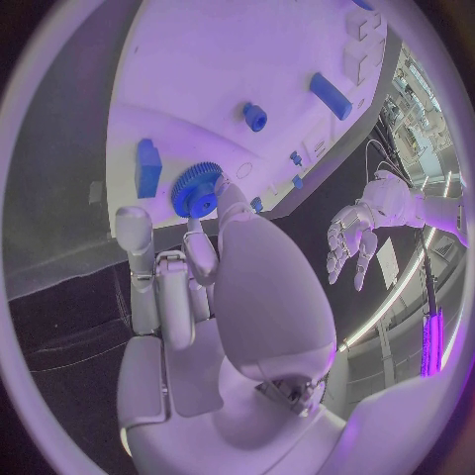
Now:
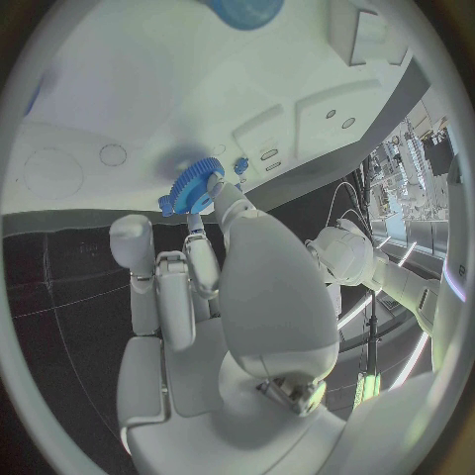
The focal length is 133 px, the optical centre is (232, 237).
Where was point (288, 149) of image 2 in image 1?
[329, 136]
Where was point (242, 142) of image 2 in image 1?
[308, 142]
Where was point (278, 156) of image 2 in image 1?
[324, 143]
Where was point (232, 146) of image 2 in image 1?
[300, 147]
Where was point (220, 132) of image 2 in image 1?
[297, 140]
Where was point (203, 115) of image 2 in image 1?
[293, 133]
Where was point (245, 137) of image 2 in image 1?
[310, 138]
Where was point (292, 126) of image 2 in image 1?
[330, 121]
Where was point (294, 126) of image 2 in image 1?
[331, 120]
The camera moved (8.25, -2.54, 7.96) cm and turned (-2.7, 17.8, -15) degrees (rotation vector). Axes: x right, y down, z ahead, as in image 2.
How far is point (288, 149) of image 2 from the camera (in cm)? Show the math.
In image 1: (329, 136)
Lens distortion: too large to triangulate
Depth by eye: about 16.1 cm
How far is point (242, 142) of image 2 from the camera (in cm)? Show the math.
In image 1: (308, 142)
Lens distortion: too large to triangulate
Depth by eye: about 12.1 cm
